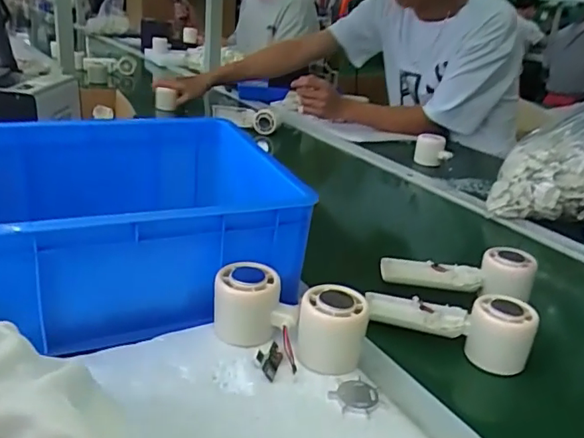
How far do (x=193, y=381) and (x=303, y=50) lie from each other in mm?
1096

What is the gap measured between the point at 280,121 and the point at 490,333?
876 mm

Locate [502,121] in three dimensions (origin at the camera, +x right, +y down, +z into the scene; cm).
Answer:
(51.4, -23.9, 129.9)

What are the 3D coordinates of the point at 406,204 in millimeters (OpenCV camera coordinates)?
(294, -37, 1365)

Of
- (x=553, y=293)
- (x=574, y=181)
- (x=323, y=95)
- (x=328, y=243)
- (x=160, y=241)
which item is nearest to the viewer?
(x=160, y=241)

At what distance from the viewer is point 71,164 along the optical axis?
0.621 metres

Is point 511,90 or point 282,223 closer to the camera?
point 282,223

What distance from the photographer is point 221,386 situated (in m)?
0.415

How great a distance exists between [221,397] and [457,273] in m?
0.315

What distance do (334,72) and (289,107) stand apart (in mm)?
274

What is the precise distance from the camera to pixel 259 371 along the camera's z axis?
426mm

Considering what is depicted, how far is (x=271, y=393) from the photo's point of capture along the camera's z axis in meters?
0.411

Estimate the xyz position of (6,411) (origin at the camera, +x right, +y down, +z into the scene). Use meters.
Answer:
(-0.122, 0.083, 0.227)

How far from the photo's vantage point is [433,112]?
1235 mm

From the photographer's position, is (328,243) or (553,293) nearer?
(553,293)

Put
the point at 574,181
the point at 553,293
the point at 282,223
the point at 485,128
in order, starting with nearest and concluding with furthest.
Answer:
1. the point at 282,223
2. the point at 574,181
3. the point at 553,293
4. the point at 485,128

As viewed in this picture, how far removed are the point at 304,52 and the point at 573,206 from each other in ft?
2.619

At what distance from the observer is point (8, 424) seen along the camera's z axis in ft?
0.735

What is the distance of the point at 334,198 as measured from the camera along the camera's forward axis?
150.6cm

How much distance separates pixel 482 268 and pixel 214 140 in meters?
0.341

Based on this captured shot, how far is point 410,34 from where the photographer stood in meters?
1.253

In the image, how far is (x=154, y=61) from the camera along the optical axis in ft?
6.261

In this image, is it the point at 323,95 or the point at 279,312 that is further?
the point at 323,95
